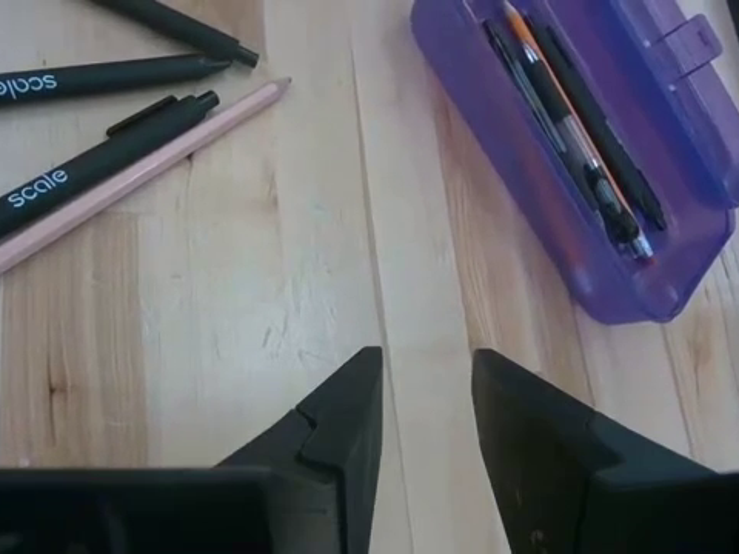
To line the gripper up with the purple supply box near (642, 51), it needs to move 15 cm right.
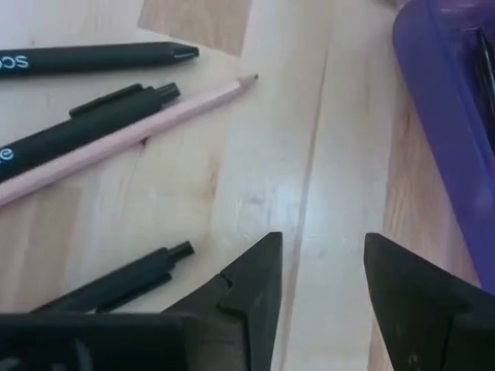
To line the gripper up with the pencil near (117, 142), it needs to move 8 cm left.
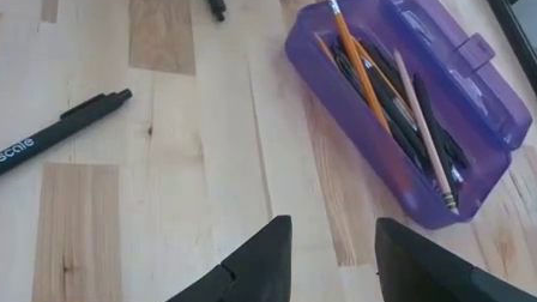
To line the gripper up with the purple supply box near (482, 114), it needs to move 17 cm right.
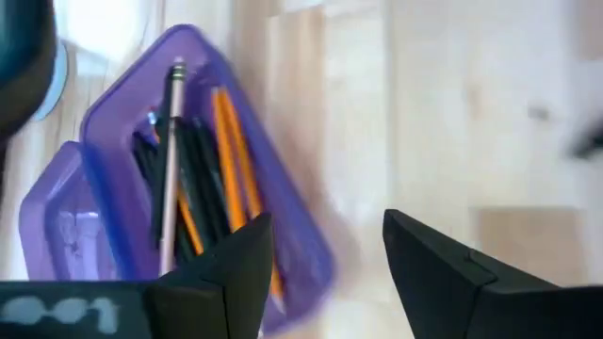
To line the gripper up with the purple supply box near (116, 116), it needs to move 17 cm left.
